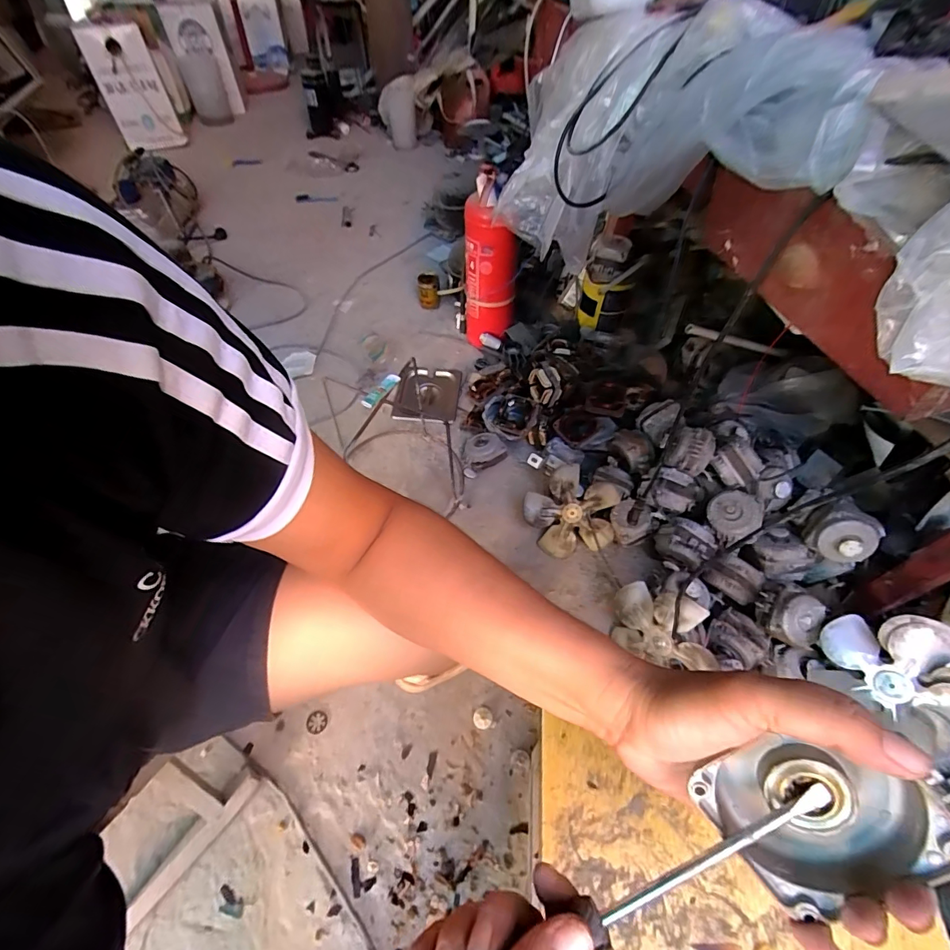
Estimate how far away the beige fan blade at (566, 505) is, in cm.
89.4
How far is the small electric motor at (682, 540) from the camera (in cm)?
81.9
